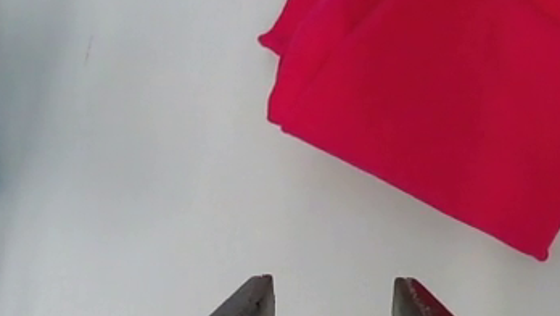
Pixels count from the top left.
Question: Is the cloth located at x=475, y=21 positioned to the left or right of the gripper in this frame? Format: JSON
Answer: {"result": "right"}

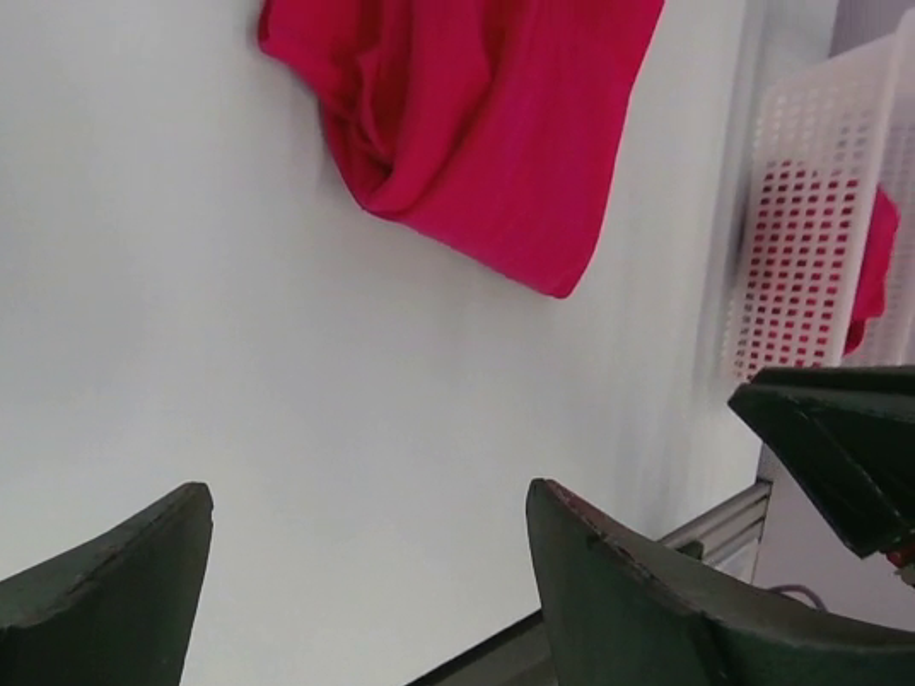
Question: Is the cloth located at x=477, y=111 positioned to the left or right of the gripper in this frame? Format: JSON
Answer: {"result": "right"}

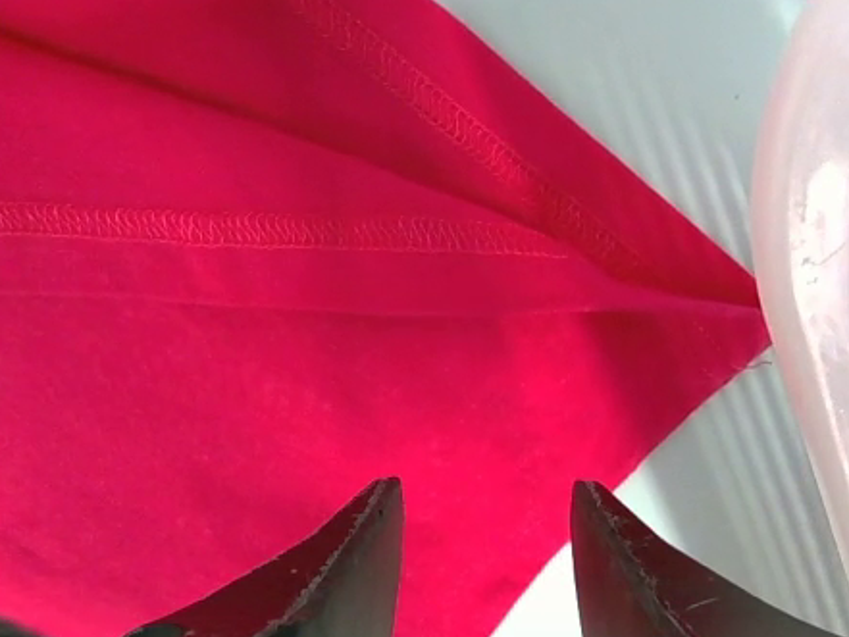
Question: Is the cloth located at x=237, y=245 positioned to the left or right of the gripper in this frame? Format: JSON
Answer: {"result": "left"}

